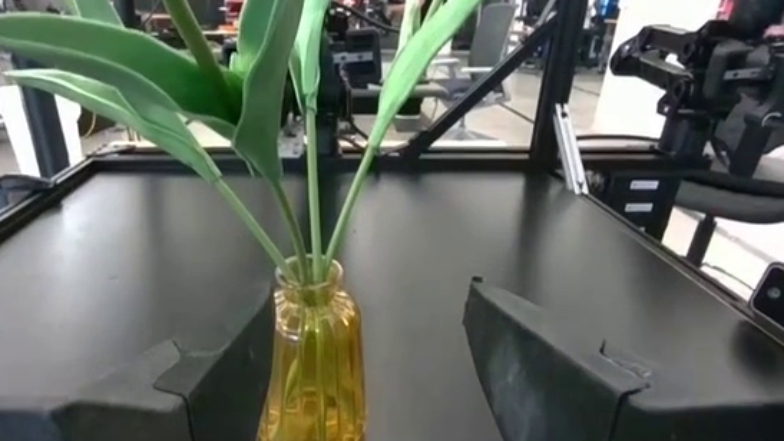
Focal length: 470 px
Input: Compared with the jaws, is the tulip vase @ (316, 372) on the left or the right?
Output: Left.
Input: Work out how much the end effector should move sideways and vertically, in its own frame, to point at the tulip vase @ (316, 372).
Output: Left: 1.8 centimetres / down: 10.1 centimetres.
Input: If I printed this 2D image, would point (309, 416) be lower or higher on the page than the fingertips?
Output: Lower.
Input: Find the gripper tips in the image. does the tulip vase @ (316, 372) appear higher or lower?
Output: Lower.
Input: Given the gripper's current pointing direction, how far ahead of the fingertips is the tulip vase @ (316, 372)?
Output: 10.1 centimetres.
